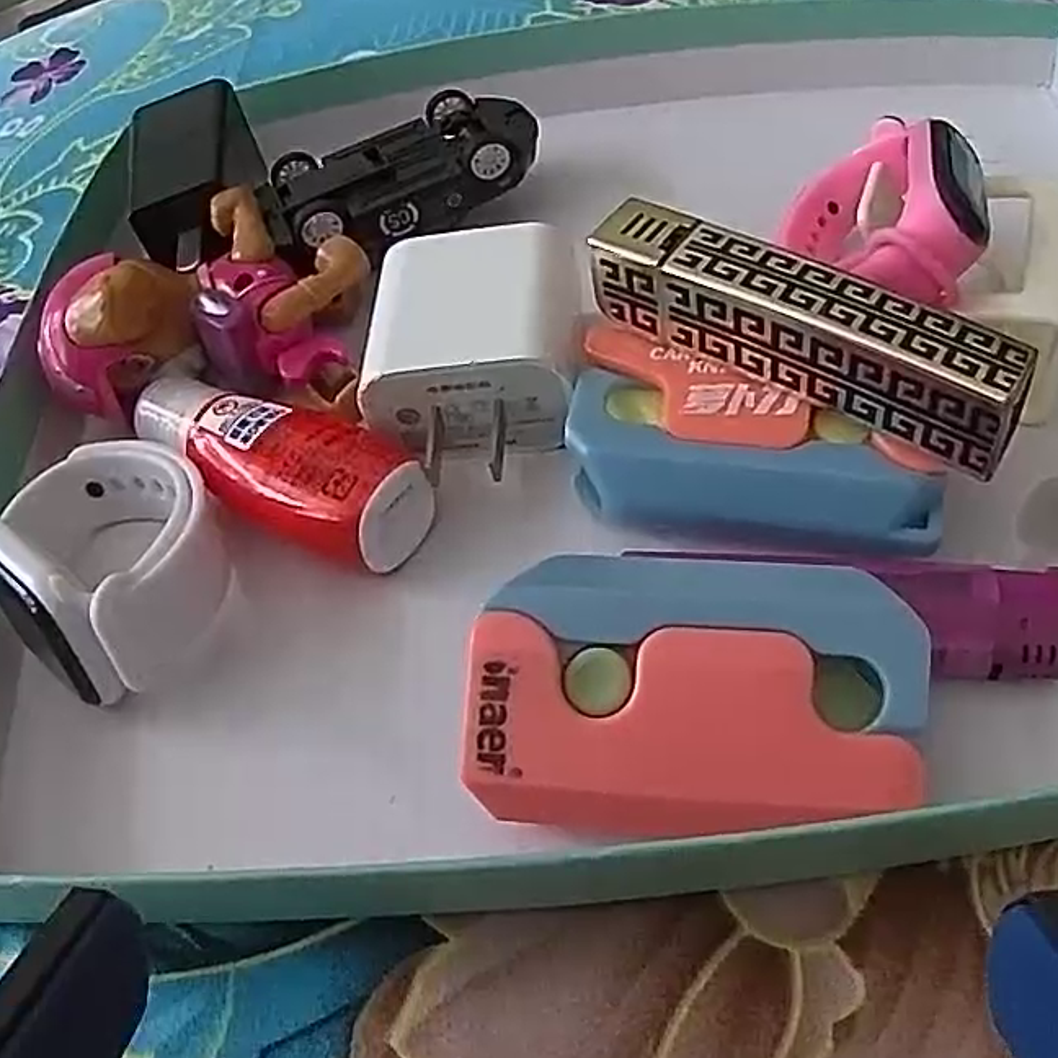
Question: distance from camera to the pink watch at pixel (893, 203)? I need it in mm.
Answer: 181 mm

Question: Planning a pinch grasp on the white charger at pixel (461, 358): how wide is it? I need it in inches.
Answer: 1.6 in

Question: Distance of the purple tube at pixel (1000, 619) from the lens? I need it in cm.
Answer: 15.7 cm

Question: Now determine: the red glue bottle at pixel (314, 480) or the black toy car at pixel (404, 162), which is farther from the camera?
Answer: the black toy car

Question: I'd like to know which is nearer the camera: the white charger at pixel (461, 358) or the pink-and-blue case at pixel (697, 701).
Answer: the pink-and-blue case

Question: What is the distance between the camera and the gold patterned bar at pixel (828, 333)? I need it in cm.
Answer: 15.4 cm

